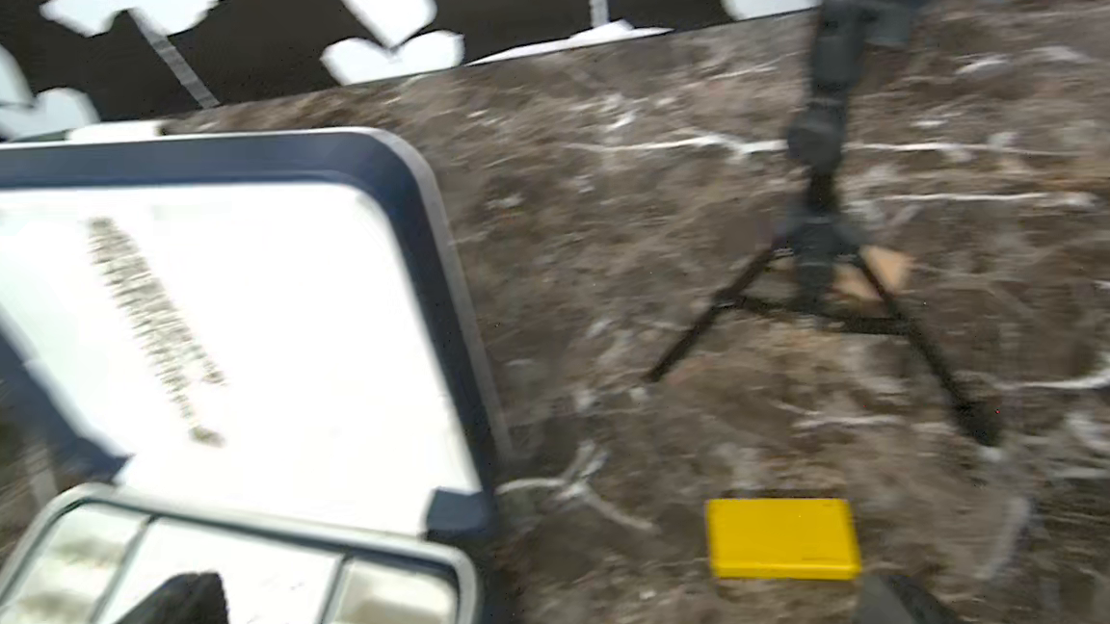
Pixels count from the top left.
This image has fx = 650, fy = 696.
Which way does the yellow block @ (767,535) travel if it's shoved outward, away from the photo's middle, left or right?
=> right
If you were aiming the camera, would you swing it right or left to put the yellow block @ (767,535) dead centre?
=> right
